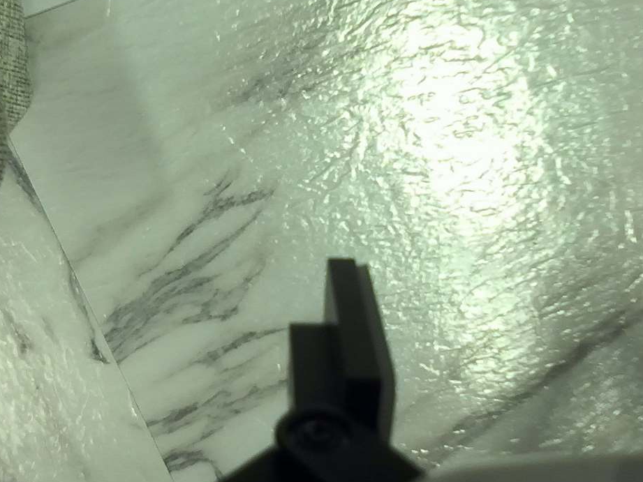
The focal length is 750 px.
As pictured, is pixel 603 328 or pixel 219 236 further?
pixel 603 328

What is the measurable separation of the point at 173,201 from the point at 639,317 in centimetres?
24.6

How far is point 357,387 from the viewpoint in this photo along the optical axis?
0.11m

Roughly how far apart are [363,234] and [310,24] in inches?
3.50

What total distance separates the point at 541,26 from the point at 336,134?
0.10m

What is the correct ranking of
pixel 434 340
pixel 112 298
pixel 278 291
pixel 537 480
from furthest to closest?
pixel 434 340
pixel 278 291
pixel 112 298
pixel 537 480

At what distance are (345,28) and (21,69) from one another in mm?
123

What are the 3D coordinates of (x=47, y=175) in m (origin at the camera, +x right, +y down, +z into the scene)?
(-0.103, -0.025, 0.277)

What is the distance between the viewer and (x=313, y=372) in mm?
122

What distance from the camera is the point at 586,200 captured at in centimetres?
36.1

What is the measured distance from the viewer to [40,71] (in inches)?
10.54

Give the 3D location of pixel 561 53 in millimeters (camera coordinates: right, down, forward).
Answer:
(101, -79, 335)

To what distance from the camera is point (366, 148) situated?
1.039ft

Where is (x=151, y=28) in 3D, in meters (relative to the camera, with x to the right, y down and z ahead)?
(-0.063, -0.078, 0.277)

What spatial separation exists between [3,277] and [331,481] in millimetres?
225

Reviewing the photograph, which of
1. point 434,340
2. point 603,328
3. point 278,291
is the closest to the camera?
point 278,291

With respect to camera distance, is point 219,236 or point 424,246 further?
point 424,246

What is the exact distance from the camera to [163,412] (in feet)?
1.04

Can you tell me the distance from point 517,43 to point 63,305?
0.22 meters

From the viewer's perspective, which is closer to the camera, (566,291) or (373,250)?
(373,250)

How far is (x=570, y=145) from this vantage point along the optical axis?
349mm

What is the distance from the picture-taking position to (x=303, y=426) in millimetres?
103

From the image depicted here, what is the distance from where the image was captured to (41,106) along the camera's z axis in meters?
0.27
